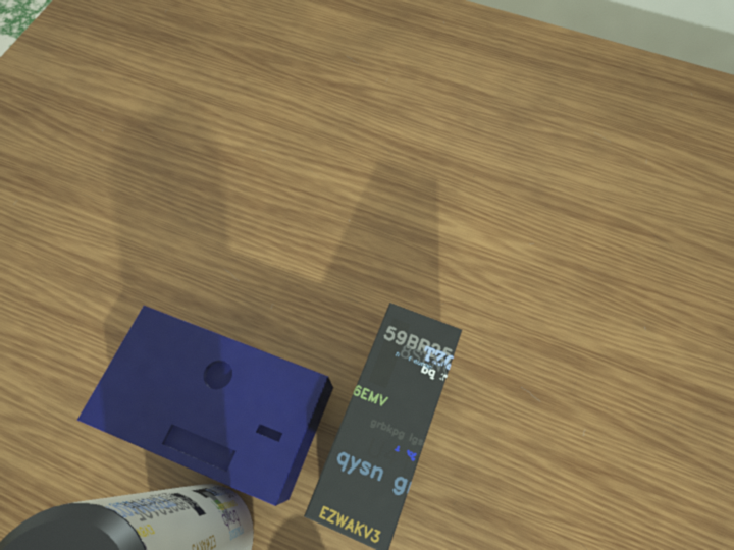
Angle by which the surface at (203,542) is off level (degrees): 90°
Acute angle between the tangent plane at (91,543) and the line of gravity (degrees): 90°
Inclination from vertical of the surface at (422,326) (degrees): 90°
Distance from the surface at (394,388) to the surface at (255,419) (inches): 3 inches
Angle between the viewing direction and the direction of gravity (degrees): 22°
